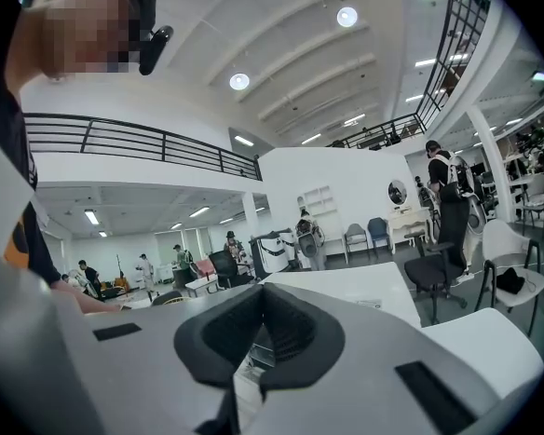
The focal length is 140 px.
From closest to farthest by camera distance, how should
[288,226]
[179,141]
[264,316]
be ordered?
[264,316] → [179,141] → [288,226]

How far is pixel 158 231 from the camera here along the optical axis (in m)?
4.499

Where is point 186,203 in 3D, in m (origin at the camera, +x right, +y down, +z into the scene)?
(-2.290, -0.370, 3.393)

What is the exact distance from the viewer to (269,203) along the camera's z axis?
13.607ft

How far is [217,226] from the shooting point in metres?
5.520

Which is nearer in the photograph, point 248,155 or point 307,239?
point 307,239

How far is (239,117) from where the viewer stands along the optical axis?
4.244 m

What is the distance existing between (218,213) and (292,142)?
4.577 m

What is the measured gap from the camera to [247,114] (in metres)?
4.558

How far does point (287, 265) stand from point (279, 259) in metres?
0.352

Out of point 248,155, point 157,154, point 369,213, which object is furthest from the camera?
point 248,155

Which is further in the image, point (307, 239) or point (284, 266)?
point (284, 266)

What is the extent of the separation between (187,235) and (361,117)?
8.589 m

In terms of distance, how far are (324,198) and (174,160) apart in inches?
141.54

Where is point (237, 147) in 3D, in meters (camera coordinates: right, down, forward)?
(-1.230, -2.490, 4.574)

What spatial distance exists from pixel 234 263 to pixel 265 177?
2.725 meters

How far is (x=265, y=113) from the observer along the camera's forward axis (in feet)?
15.196

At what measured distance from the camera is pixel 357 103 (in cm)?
415.9

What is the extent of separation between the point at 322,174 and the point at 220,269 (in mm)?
3212

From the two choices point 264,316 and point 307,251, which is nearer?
point 264,316

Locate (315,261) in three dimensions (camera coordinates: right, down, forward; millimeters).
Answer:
(838, 846, 2601)

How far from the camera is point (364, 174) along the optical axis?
2.997m

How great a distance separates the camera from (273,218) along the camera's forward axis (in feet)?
13.461
